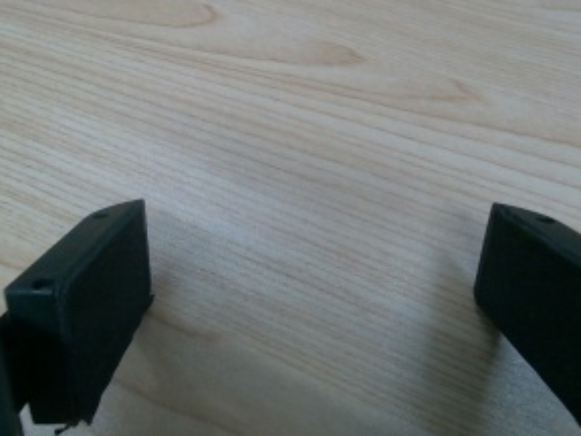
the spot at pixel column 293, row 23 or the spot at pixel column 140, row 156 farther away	spot at pixel column 293, row 23
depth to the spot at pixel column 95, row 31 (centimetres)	14.0
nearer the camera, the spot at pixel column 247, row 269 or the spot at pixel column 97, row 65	spot at pixel column 247, row 269
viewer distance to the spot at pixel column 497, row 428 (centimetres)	9.2
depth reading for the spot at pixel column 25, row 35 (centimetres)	13.8
